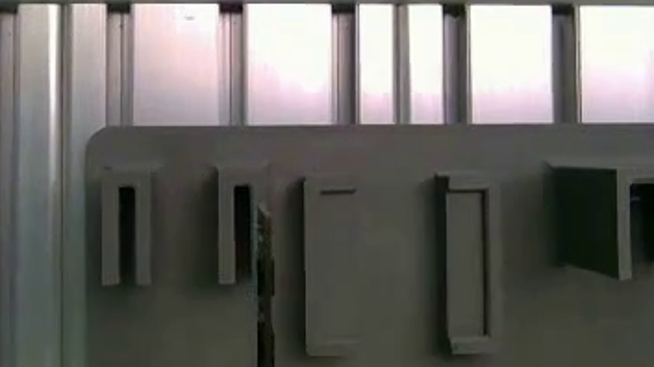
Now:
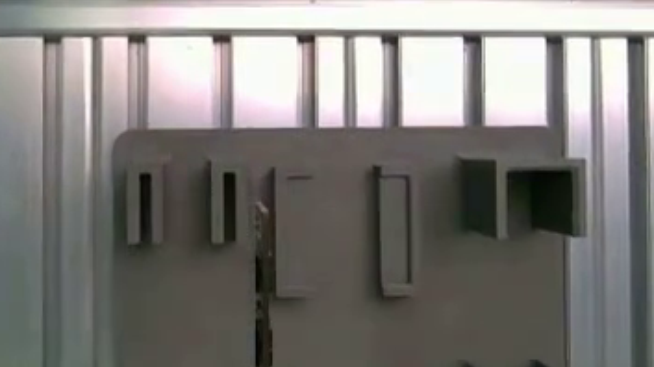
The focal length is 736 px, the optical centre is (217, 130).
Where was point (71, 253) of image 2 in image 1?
[30, 292]
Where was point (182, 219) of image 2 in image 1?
[178, 248]
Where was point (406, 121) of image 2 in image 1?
[476, 117]
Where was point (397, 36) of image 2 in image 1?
[464, 4]
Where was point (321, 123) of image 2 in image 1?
[363, 119]
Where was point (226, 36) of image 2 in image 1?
[238, 3]
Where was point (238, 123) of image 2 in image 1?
[252, 118]
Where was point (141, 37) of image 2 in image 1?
[125, 6]
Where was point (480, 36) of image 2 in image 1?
[574, 4]
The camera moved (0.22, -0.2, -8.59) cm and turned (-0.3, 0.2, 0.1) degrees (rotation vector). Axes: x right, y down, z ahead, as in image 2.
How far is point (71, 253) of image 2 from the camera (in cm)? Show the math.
Match in image 1: (30, 292)
Lens distortion: small
With the camera's turn undone = (30, 292) rotated by (0.3, -0.2, -0.1) degrees = (28, 288)
Disparity in x = 28 − 71 = -43 px
Pixels from centre = 28 − 217 = -189 px
Depth = (focal length × move right − pixels from centre × move ahead) ÷ disparity = (736 × 0.22 − (-189) × (-8.59)) ÷ (-43) = (161.92 − 1623.51) ÷ (-43) = -1461.59 ÷ (-43) = 34.0 cm
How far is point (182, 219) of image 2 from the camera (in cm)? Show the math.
Match in image 1: (178, 248)
Lens distortion: small
With the camera's turn undone = (178, 248) rotated by (0.3, -0.2, -0.1) degrees = (176, 244)
Disparity in y = 244 − 219 = 25 px
Pixels from centre = 244 − 130 = 114 px
Depth = (focal length × move down − pixels from centre × move ahead) ÷ disparity = (736 × (-0.2) − 114 × (-8.59)) ÷ 25 = (-147.2 − (-979.26)) ÷ 25 = 832.06 ÷ 25 = 33.3 cm
